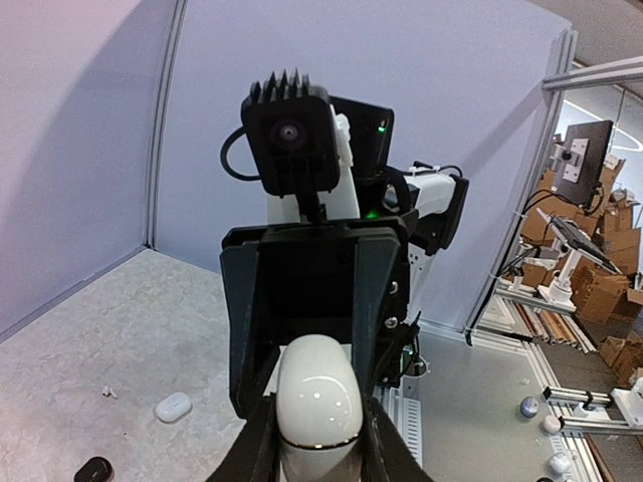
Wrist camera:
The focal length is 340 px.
Question: For this photo, is the spot at 616,284 or the spot at 28,176 closer to the camera? Answer in a sentence.
Answer: Checking the spot at 616,284 against the spot at 28,176, the one with less depth is the spot at 28,176.

Question: I need to know if the spot at 190,338 is closer than 1 metre to the camera. (yes/no)
Answer: Yes.

Question: So which is further, the spot at 566,386 or the spot at 26,150? Answer in a sentence.
Answer: As for the spot at 566,386 and the spot at 26,150, the farther away is the spot at 566,386.

Question: How far away does the spot at 57,23 sit from the point where this was shot, in metres? A rough figure will do. Answer in a sentence.
Answer: Along the camera's viewing axis, the spot at 57,23 is 0.44 metres out.

Question: I'd like the distance from the camera to the spot at 200,400. Give it in metres. A rough figure will do. Answer in a sentence.
Answer: Looking through the camera, the spot at 200,400 is about 0.53 metres away.

